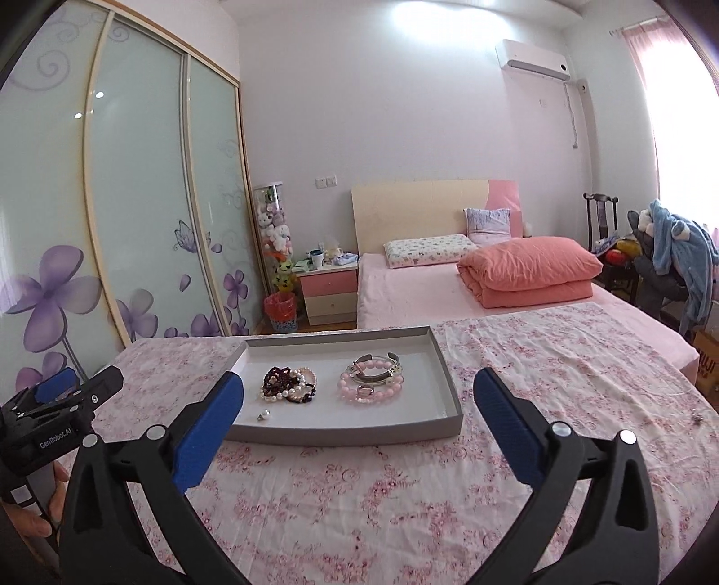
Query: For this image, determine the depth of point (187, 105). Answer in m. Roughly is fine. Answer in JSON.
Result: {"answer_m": 1.2}
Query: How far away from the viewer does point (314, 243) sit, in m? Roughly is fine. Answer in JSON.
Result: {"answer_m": 2.3}
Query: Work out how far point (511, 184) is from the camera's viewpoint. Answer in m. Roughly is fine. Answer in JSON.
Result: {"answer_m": 2.0}
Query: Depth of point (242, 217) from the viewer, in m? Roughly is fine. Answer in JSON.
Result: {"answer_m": 2.1}
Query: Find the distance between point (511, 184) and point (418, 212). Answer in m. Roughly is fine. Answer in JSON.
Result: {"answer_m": 0.9}
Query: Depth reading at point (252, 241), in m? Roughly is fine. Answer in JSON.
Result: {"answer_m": 2.2}
